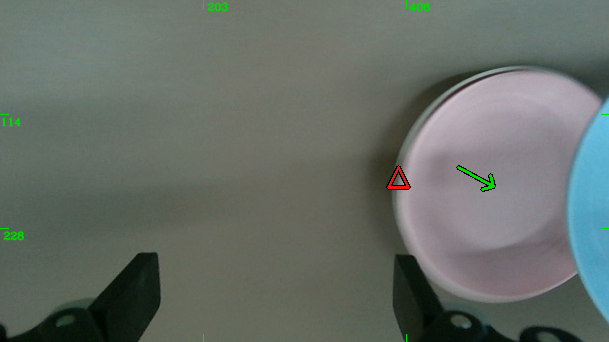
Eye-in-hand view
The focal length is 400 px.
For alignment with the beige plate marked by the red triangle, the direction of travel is right.
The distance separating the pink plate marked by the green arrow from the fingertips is 26 cm.
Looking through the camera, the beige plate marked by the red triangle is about 32 cm away.
